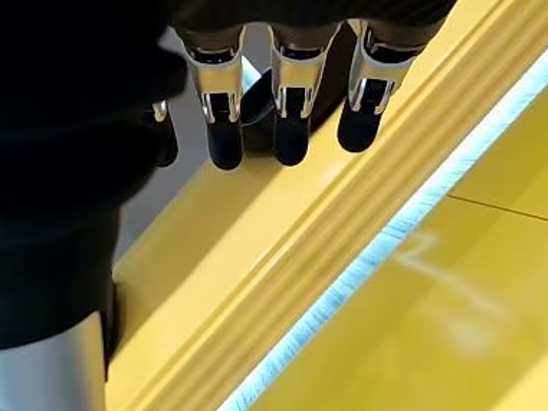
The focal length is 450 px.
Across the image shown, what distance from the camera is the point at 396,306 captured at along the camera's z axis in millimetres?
653

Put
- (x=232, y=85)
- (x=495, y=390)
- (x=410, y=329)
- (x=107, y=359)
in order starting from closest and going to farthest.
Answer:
(x=232, y=85)
(x=107, y=359)
(x=495, y=390)
(x=410, y=329)

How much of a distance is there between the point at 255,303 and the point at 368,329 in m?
0.475

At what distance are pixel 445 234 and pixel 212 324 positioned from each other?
0.494 m

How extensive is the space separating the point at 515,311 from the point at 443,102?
33.5 cm

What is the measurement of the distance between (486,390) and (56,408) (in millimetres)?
483

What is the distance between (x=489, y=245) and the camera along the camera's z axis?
1.859 ft

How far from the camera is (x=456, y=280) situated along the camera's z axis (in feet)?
1.897

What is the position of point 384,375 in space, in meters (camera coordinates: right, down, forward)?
(0.147, 0.228, 0.591)

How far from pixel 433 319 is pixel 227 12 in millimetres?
566

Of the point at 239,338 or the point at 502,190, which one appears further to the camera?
the point at 502,190

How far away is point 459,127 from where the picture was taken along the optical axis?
0.245 meters

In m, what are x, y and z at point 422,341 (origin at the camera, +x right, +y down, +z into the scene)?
(0.189, 0.174, 0.568)

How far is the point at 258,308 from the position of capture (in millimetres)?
248

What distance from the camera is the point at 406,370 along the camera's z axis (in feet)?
1.842

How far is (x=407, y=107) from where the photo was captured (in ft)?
0.796

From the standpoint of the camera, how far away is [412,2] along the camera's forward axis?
8.5cm

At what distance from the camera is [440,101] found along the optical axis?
23.9 centimetres

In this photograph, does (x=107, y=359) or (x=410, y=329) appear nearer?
(x=107, y=359)

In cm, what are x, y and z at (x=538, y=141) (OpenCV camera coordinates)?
(34.8, -8.3, 60.9)

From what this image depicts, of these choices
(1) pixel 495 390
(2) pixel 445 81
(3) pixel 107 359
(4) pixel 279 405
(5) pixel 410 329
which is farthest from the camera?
(4) pixel 279 405

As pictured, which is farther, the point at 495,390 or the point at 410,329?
the point at 410,329

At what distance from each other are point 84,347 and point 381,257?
72.6cm
